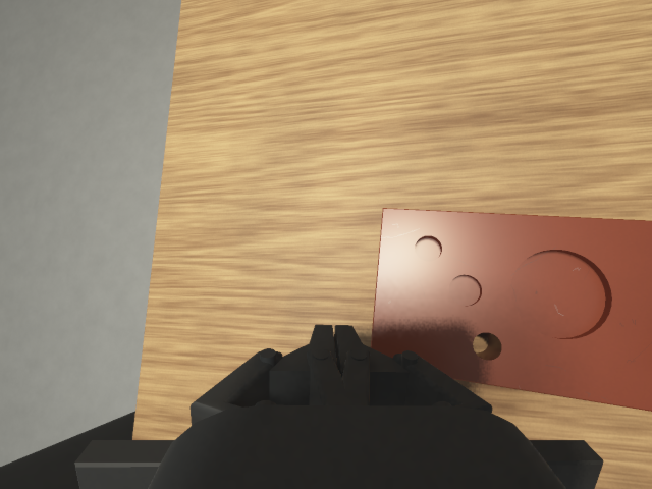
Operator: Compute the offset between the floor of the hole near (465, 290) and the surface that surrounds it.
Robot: about 0.004 meters
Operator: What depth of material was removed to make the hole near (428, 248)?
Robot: about 0.006 meters
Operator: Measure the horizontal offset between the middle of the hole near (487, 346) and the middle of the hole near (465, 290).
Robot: about 0.025 meters
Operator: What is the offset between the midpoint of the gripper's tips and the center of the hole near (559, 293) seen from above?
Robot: about 0.092 meters
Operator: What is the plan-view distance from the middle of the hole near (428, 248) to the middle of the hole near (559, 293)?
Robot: about 0.056 meters
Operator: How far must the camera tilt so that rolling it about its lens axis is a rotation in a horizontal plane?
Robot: about 16°
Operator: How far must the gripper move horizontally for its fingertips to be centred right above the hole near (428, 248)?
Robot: about 0.054 meters
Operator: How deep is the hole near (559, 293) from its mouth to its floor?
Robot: about 0.004 meters
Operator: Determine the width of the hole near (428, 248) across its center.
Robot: about 0.012 meters
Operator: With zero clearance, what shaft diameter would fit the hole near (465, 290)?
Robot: about 0.014 meters
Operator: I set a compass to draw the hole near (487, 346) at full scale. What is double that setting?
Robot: about 0.011 meters
